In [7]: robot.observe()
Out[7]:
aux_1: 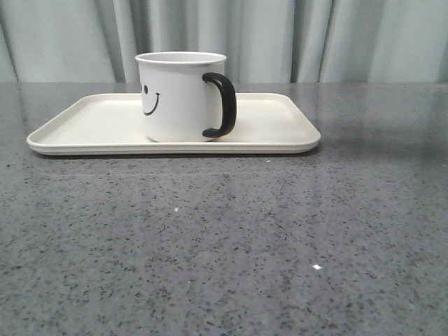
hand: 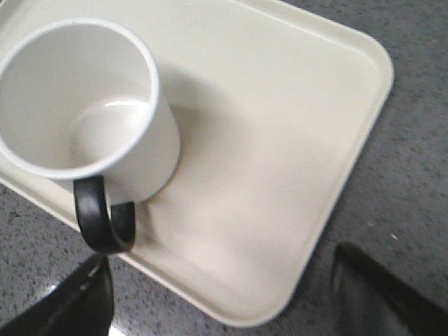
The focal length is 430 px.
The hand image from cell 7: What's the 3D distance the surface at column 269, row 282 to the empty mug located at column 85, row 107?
As the crow flies, the surface at column 269, row 282 to the empty mug located at column 85, row 107 is 18.4 centimetres.
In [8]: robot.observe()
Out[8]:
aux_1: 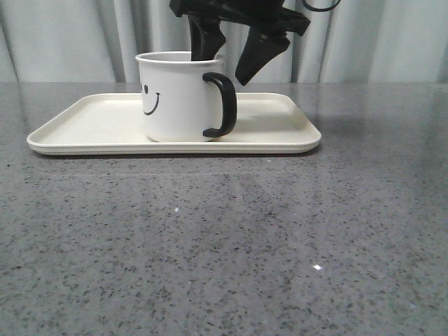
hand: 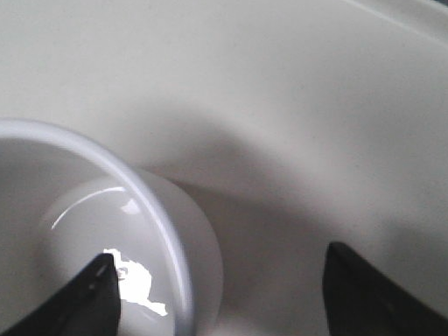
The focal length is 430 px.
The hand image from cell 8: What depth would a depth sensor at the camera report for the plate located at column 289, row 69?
Looking through the camera, the plate located at column 289, row 69 is about 18.2 centimetres away.
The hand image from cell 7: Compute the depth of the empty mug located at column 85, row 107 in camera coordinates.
The empty mug located at column 85, row 107 is at a depth of 32.1 centimetres.
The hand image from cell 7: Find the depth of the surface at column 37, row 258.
Along the camera's viewing axis, the surface at column 37, row 258 is 29.3 centimetres out.
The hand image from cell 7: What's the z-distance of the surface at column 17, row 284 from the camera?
Measured from the camera, the surface at column 17, row 284 is 28.8 centimetres away.
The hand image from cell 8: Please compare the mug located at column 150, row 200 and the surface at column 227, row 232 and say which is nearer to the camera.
Out of the mug located at column 150, row 200 and the surface at column 227, row 232, closest to the camera is the mug located at column 150, row 200.
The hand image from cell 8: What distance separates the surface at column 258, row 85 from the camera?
Along the camera's viewing axis, the surface at column 258, row 85 is 18.3 centimetres out.
